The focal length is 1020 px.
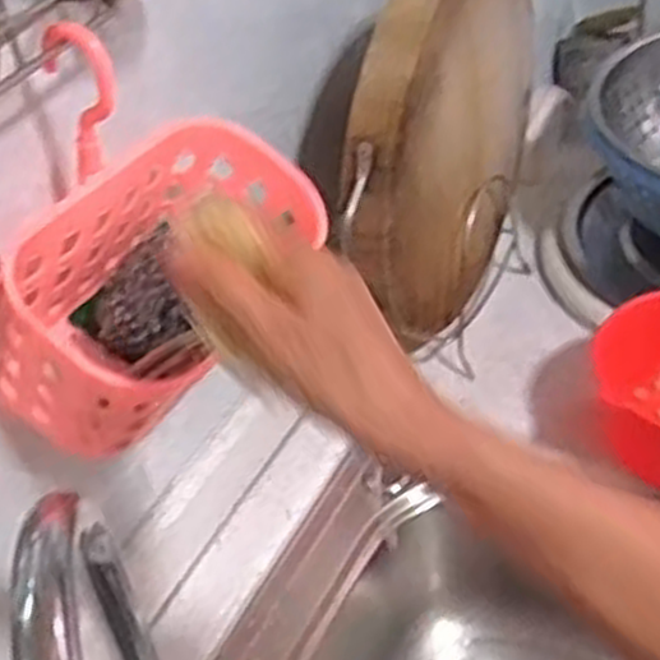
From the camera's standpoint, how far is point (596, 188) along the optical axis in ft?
3.35

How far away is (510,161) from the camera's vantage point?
0.94 m

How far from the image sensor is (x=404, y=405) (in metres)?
0.38

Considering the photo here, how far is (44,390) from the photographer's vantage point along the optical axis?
53.1cm

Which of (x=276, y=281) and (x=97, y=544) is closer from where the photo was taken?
(x=276, y=281)

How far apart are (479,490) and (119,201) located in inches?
12.00

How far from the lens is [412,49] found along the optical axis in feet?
2.29

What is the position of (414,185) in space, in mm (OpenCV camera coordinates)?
(61, -104, 739)

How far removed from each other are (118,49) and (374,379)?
0.34 m

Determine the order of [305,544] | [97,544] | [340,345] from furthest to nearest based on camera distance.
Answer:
1. [305,544]
2. [97,544]
3. [340,345]

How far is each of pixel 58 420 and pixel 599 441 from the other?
1.502 ft

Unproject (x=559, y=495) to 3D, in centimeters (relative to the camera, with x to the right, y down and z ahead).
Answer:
(8.2, 5.9, 36.2)

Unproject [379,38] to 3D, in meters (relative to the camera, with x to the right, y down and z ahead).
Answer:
(0.035, -0.202, 0.714)

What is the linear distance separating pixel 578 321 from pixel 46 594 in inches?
25.62

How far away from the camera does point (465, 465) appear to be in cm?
36.9

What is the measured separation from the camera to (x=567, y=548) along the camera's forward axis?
0.36 m

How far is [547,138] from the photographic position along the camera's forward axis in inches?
46.17

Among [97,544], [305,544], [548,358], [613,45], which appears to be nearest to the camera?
[97,544]

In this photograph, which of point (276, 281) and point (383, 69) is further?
point (383, 69)

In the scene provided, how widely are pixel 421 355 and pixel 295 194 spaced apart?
1.143ft

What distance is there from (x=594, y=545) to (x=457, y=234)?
518mm

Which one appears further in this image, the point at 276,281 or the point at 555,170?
the point at 555,170

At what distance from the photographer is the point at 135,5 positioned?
0.62 metres
